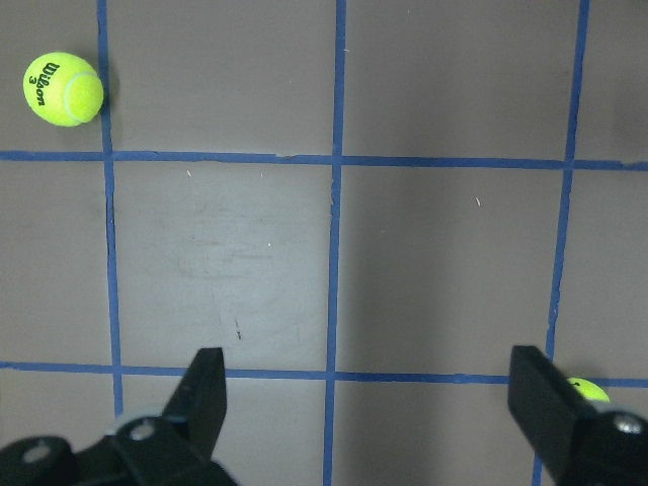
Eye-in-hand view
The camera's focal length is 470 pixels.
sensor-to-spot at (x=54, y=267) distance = 51.2 centimetres
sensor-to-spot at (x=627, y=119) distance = 48.2 centimetres
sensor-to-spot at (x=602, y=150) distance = 48.7 centimetres
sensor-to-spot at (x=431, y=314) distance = 51.5 centimetres
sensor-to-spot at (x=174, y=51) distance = 47.7 centimetres
